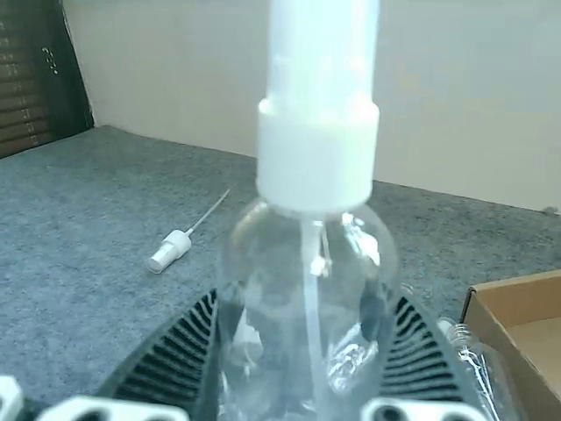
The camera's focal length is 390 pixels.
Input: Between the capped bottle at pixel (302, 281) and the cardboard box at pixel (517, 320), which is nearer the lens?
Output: the capped bottle
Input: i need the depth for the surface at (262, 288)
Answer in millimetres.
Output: 122 mm
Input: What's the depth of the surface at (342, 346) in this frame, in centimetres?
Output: 12.3 cm
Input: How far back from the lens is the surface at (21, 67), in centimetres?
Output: 63.5 cm
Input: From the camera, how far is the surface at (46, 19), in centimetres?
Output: 64.6 cm
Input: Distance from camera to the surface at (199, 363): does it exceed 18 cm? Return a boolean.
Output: false
